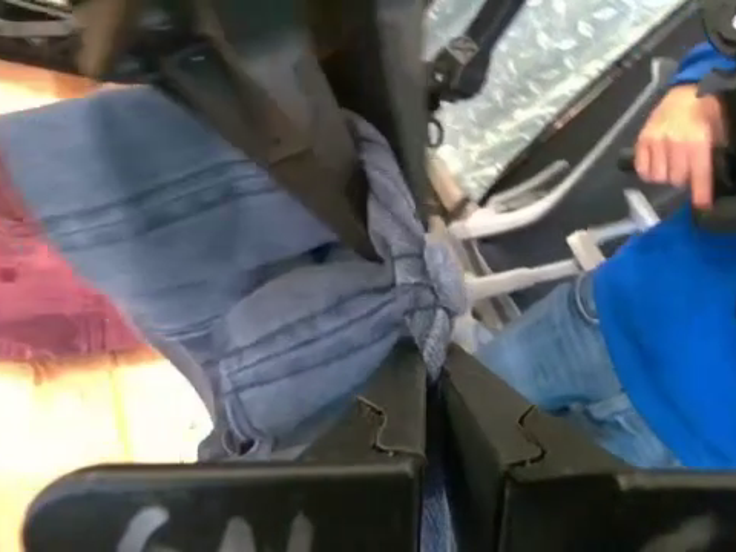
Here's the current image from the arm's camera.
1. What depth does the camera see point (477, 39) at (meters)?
Around 0.681m.
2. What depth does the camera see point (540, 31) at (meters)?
Around 2.203m.
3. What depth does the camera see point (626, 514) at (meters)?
Around 0.037m.
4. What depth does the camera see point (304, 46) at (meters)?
Around 0.110m.
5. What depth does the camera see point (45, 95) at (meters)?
Around 0.468m.
